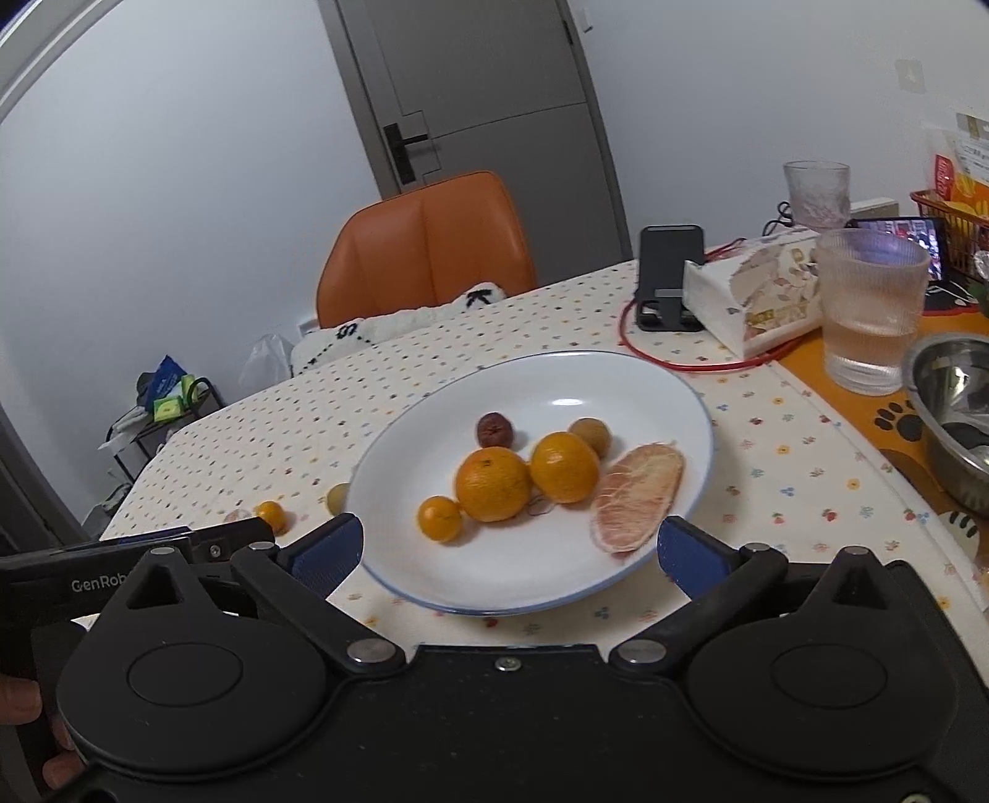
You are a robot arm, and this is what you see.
Am I right that the small orange citrus @ column 492, row 486 is wider than 0.8 inches?
Answer: yes
How far do you reckon the plate @ column 523, row 564 is from the small orange citrus @ column 492, row 486? (Unit: inches)
Answer: ~1.7 inches
